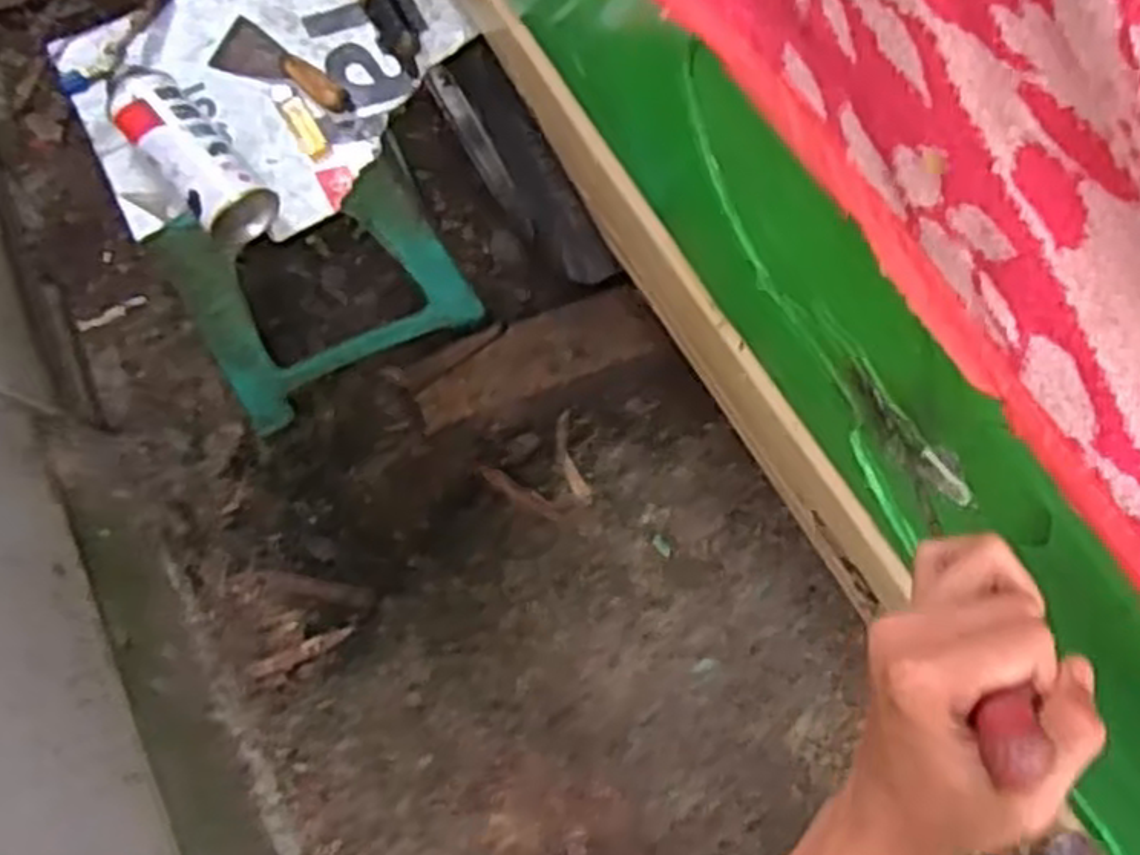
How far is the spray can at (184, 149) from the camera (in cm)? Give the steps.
Edges: (122, 73), (260, 237)
Physical size ~ 19.4 cm
Size in the image = sqrt((260 - 122)**2 + (237 - 73)**2) = 214 px
Focal length ~ 1080 px
Distance = focal length * physical size / size in the image = 1080 * 19.4 / 214 = 97.9 cm
